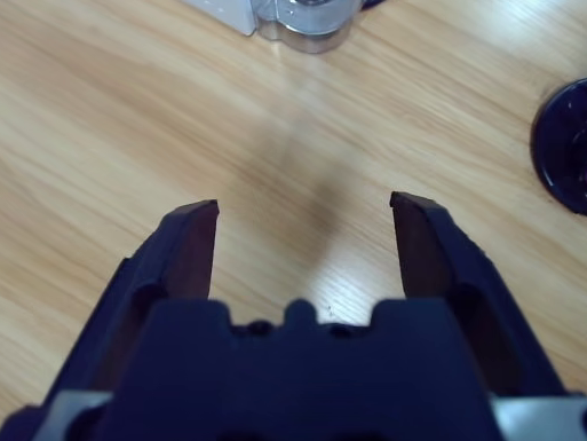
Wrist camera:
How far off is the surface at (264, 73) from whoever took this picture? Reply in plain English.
The camera is 27cm from the surface at (264, 73).
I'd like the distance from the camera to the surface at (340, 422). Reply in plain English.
Approximately 4cm.
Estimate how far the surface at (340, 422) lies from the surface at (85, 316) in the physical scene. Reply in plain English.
Looks like 28cm.
